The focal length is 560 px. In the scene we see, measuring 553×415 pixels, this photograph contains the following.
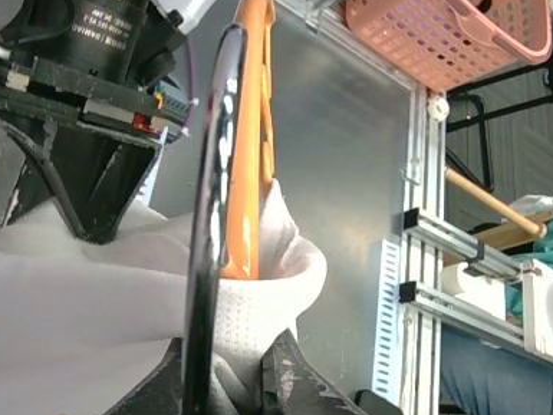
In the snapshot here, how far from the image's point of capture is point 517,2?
3.087 ft

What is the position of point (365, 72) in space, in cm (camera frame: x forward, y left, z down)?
(88.2, -13.5, -20.5)

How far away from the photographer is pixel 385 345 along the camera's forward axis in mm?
733

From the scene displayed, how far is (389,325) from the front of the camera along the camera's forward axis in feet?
2.46

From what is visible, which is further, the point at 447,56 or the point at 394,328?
the point at 447,56

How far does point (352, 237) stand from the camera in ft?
2.48

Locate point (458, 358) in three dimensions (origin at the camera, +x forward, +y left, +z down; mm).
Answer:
(957, -311, 259)

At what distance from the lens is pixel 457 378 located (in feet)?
3.19

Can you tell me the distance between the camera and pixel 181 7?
475 millimetres

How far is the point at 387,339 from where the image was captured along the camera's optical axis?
73.8cm

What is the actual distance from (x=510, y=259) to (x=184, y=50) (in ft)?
2.03

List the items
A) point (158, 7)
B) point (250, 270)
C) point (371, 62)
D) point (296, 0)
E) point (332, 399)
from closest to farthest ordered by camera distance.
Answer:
point (332, 399) → point (250, 270) → point (158, 7) → point (296, 0) → point (371, 62)

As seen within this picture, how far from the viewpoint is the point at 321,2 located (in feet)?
2.79

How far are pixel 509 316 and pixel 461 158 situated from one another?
1472mm

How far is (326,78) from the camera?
823 millimetres

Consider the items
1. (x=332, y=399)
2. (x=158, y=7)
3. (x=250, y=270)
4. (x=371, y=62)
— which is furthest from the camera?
(x=371, y=62)

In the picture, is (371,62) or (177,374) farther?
(371,62)

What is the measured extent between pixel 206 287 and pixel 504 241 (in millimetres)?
1624

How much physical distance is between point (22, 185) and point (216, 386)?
1.540 feet

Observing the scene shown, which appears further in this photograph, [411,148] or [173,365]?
[411,148]

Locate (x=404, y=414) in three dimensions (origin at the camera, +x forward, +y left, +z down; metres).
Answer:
(0.718, -0.165, 0.268)

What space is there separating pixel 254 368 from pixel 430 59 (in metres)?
0.86

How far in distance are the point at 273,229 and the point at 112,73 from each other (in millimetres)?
168
